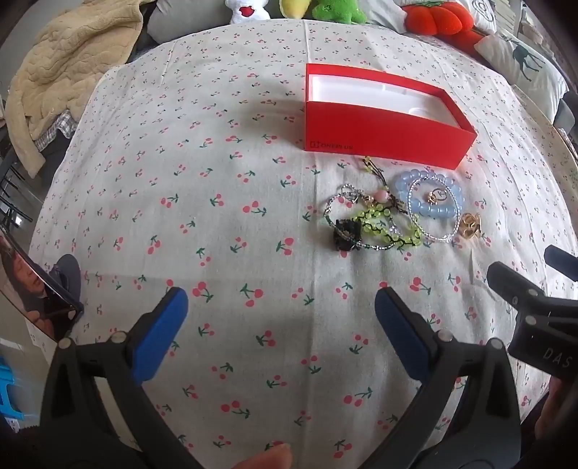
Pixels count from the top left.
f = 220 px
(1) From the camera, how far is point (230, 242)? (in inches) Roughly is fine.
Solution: 6 in
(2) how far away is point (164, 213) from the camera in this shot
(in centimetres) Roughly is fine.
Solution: 18 cm
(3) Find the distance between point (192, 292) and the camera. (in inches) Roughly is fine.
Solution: 6 in
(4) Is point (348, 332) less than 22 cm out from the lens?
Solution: yes
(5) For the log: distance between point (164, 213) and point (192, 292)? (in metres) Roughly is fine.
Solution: 0.08 m
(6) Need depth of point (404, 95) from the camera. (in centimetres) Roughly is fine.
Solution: 19 cm
